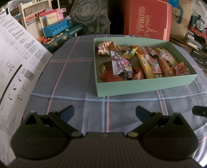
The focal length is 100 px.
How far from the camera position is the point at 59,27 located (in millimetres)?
660

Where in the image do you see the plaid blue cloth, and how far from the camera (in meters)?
(77, 90), 0.269 meters

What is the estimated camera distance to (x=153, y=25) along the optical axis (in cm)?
50.6

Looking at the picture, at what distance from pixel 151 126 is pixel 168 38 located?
0.728m

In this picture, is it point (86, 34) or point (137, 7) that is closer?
point (137, 7)

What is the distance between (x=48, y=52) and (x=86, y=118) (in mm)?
497

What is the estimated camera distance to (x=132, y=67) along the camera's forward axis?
30.2cm

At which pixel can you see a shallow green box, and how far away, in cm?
(142, 86), 23.9 cm

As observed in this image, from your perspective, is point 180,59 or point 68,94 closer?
point 68,94

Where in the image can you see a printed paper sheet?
[16, 64]

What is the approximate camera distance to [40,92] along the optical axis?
26.1 centimetres

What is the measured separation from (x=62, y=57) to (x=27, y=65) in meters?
0.194

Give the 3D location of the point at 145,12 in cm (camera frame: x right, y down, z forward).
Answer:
(27.4, -47.2, 46.8)

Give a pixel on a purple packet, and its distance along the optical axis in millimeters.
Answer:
(121,64), 263 millimeters

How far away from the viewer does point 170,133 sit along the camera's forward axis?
0.051 m

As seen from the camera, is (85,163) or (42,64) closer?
(85,163)

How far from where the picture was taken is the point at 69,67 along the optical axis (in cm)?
33.3

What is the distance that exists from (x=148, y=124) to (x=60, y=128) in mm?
73

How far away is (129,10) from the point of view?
0.494 metres

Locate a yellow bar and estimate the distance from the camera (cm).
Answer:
(145, 64), 28.0 cm

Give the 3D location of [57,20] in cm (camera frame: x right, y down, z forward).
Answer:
(-43.1, -57.4, 67.4)

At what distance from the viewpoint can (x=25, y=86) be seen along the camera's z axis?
314mm

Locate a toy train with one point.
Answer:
[198,24]
